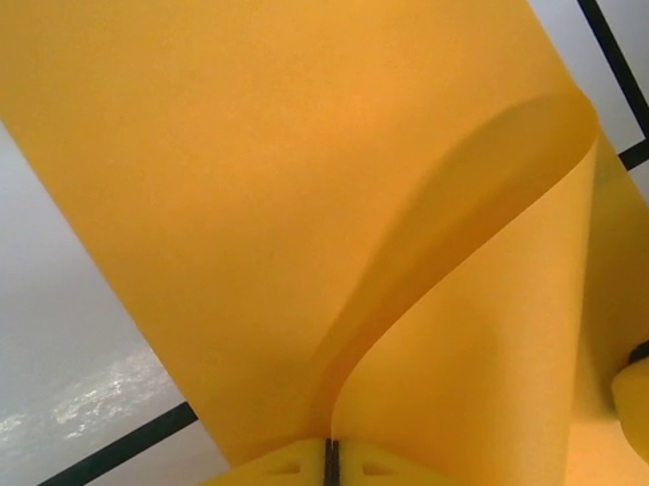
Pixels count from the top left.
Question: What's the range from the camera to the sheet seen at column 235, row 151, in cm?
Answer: 9.6 cm

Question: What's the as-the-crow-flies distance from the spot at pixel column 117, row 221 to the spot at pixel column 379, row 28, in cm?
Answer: 6.0 cm

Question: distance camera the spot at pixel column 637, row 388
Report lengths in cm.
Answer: 8.9 cm

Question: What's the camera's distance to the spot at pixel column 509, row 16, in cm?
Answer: 10.6 cm

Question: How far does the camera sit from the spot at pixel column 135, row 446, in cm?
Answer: 9.0 cm

